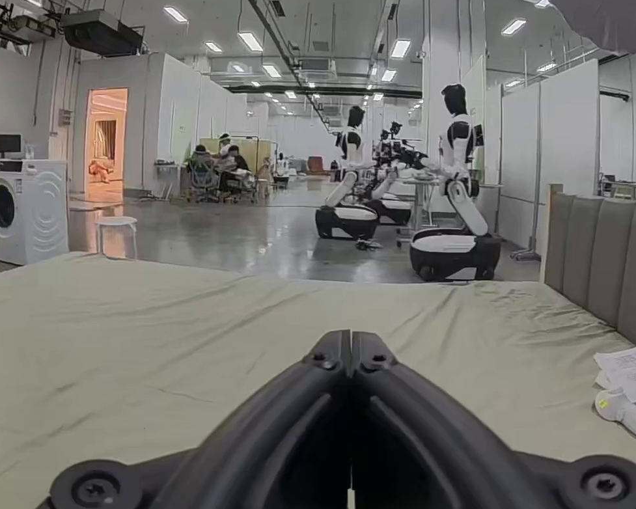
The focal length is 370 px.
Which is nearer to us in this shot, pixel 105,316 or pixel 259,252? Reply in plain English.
Pixel 105,316 sits closer.

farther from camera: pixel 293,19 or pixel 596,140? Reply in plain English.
Pixel 293,19 is more distant.

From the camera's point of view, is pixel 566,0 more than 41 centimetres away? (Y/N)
Y.

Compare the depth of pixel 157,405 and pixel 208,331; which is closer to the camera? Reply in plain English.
It's pixel 157,405.

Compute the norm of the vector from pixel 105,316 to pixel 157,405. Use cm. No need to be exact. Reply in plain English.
About 43 centimetres apart.

